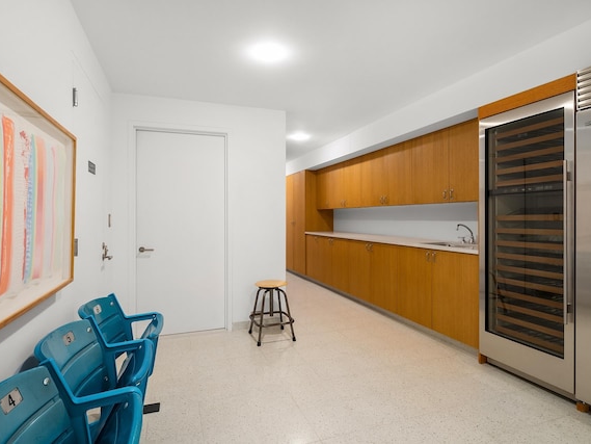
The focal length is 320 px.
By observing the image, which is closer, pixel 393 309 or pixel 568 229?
pixel 568 229

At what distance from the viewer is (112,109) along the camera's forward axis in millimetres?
3284

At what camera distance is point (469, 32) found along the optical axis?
235 centimetres

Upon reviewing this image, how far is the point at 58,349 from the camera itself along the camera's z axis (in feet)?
4.34

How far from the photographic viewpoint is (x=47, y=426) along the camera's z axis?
1000 mm

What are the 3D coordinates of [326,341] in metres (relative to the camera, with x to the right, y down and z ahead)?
(0.32, 1.23, 3.35)

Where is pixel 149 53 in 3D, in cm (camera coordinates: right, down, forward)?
(-118, -135, 258)

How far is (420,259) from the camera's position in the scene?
3.61 meters

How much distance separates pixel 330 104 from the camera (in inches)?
149

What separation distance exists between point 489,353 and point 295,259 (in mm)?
4483

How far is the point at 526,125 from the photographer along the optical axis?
2521mm

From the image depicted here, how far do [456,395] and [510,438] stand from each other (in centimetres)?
45

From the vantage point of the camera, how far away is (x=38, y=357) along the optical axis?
1204 millimetres

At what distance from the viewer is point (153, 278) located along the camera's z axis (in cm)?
348

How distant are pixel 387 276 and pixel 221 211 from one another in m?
2.20

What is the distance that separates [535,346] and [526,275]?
526 mm

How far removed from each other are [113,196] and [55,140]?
184 centimetres

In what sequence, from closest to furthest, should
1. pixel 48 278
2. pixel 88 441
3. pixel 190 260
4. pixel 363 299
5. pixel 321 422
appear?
pixel 88 441
pixel 48 278
pixel 321 422
pixel 190 260
pixel 363 299

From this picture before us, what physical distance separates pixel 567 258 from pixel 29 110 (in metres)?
3.08

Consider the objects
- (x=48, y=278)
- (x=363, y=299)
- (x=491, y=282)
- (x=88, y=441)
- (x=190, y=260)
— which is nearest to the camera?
(x=88, y=441)

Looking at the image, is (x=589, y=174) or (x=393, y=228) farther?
(x=393, y=228)

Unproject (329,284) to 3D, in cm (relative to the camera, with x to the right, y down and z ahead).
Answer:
(58, 106, 554)

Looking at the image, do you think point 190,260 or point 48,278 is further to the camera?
point 190,260
